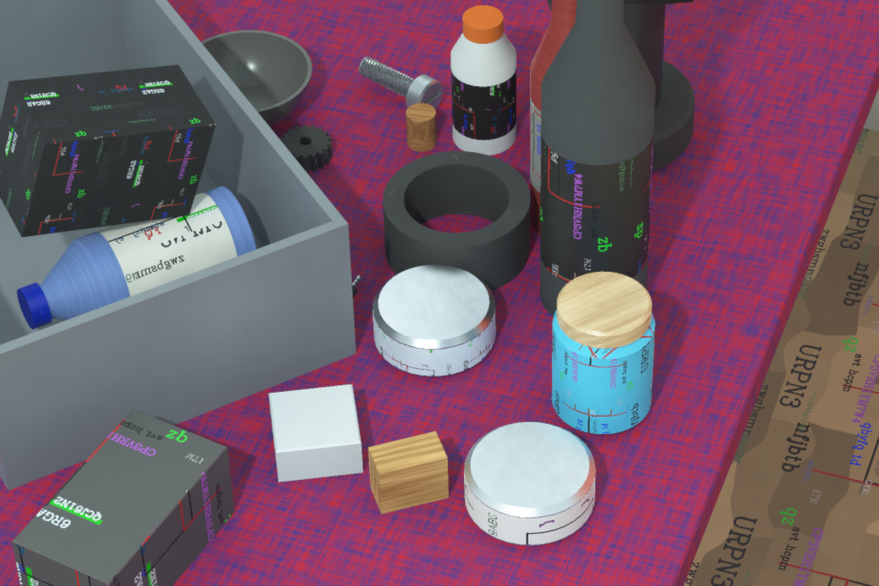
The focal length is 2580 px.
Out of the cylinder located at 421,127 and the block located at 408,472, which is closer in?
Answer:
The block is the nearer one.
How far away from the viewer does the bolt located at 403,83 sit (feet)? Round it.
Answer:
7 feet, roughly.
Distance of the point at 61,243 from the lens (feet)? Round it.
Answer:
6 feet or so.
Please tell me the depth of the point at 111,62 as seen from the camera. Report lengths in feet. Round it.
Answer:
It's 7 feet away.
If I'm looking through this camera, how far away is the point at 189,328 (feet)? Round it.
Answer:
6 feet or so.
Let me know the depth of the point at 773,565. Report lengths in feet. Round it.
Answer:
Estimated at 9 feet.
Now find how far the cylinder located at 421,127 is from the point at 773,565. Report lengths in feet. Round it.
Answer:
approx 3 feet
